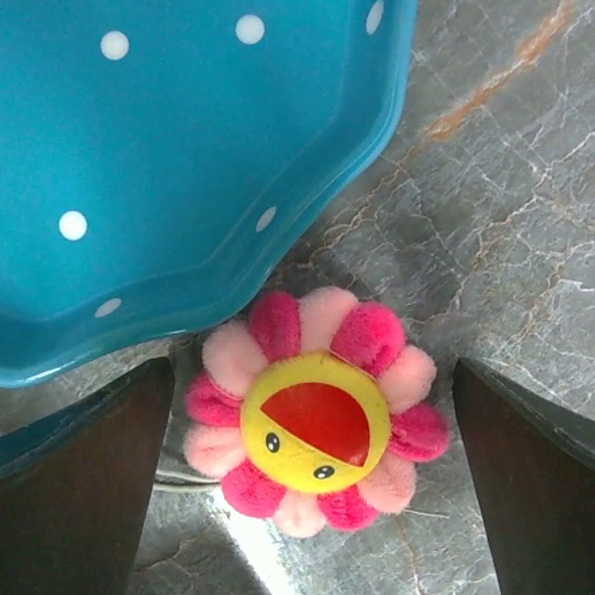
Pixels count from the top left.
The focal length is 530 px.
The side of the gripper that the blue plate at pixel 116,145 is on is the left.
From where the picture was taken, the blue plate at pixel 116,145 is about 0.127 m away.
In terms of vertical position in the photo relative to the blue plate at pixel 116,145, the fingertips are further down.
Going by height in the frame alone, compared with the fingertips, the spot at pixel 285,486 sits lower.
